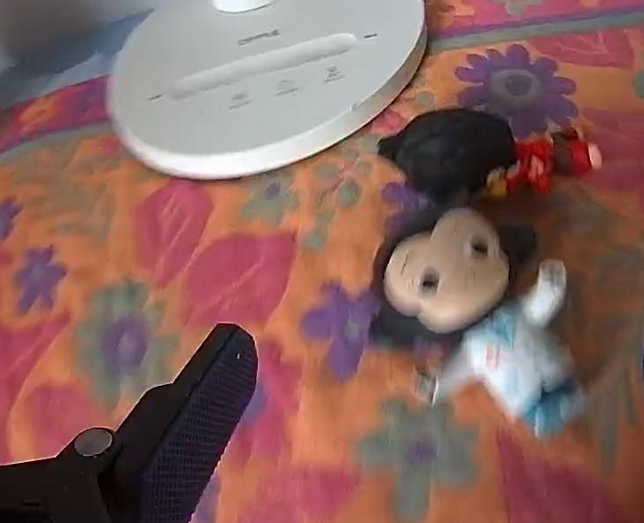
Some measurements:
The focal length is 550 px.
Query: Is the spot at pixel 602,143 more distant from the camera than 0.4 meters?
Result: No
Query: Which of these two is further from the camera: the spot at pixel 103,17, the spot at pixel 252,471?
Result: The spot at pixel 103,17
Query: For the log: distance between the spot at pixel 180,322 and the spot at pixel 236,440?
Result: Approximately 0.046 meters
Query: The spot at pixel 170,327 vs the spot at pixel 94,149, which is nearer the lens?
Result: The spot at pixel 170,327
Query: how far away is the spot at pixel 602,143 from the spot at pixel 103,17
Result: Approximately 0.319 meters
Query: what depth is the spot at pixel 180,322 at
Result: Approximately 0.181 meters
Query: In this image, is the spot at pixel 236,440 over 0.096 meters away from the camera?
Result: Yes
